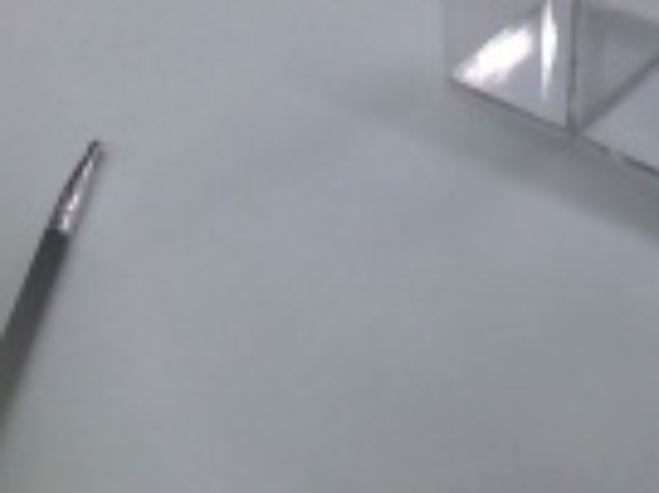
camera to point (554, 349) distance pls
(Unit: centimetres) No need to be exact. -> About 21 cm
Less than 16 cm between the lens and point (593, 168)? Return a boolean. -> False
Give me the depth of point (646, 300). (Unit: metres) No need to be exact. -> About 0.22 m
